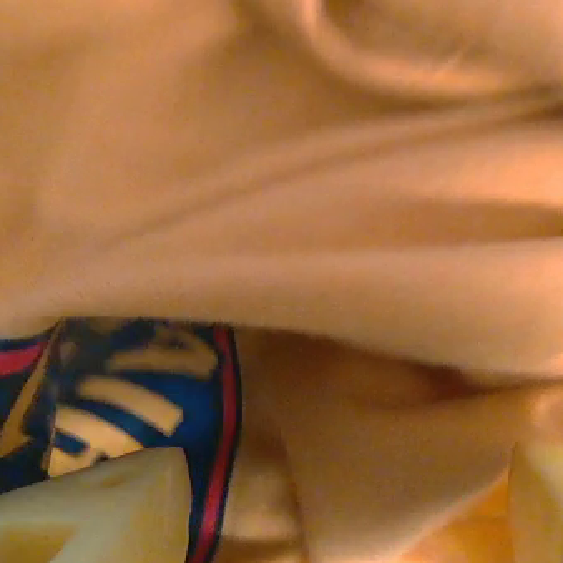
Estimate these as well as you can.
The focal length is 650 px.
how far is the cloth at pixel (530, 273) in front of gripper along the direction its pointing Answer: It's 0.025 m.
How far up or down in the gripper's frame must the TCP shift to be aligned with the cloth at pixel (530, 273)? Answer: Move 0.021 m up.
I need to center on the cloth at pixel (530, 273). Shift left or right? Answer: Hmm, right.
